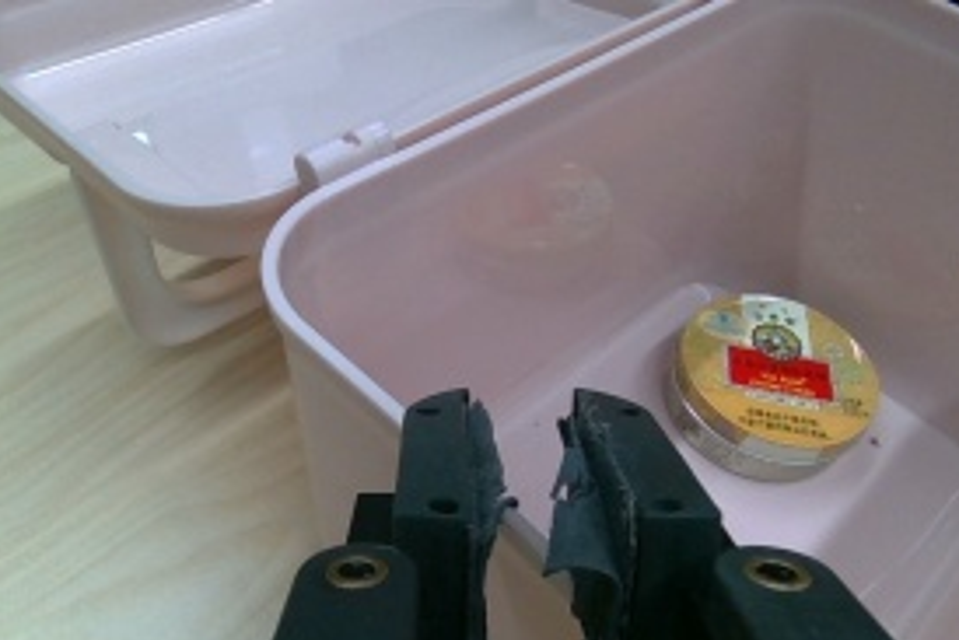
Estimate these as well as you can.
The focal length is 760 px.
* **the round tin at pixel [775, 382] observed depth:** 26 cm
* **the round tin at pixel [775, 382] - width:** 7 cm
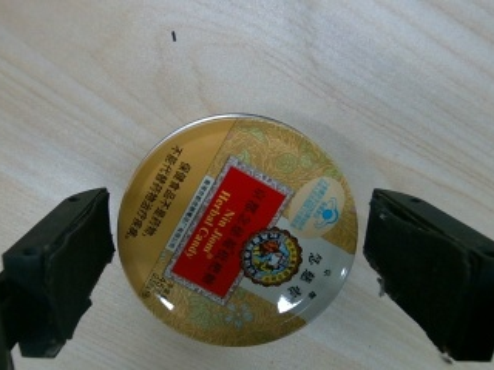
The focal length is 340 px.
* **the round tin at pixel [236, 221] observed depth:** 10 cm
